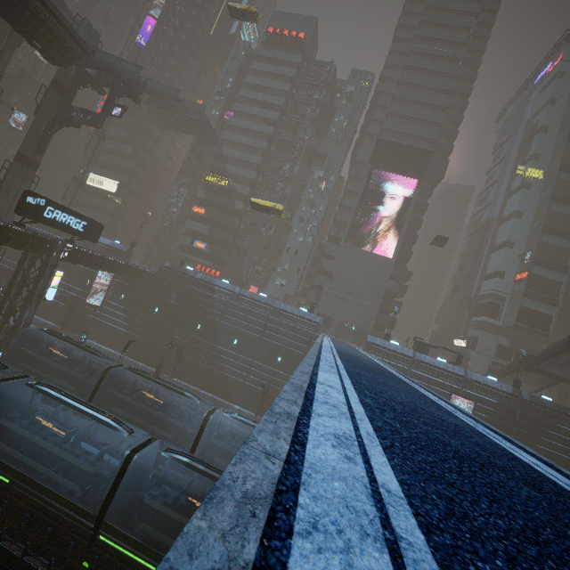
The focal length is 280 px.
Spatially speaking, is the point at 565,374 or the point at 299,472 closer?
the point at 299,472

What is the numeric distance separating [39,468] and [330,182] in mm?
51132

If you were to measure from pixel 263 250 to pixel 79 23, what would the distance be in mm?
36449

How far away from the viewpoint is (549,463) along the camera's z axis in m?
5.07

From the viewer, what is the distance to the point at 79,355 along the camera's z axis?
33.4m

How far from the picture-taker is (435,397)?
30.8ft

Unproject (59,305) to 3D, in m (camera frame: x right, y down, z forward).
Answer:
(-32.78, 3.04, 41.38)

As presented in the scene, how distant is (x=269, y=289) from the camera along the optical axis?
5038 cm

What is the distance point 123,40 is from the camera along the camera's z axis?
74.5 meters

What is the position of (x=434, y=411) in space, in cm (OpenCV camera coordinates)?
(330, 279, 630)

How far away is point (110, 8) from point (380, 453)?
104844 millimetres

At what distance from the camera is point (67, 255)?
93.4ft

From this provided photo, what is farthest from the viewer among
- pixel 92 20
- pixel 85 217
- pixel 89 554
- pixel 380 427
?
pixel 92 20

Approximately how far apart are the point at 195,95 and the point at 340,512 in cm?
8243

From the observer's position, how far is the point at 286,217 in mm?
52062

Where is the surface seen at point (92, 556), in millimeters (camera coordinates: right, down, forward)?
(-8172, 11493, 12078)

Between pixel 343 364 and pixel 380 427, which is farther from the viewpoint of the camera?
pixel 343 364

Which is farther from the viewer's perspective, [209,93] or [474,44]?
[209,93]

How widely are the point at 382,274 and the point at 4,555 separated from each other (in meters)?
46.2

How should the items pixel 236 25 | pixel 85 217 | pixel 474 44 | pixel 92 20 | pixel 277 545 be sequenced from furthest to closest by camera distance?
pixel 92 20
pixel 236 25
pixel 474 44
pixel 85 217
pixel 277 545

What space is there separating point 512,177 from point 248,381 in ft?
219

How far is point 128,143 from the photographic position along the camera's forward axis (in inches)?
2341

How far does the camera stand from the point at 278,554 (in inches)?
44.8
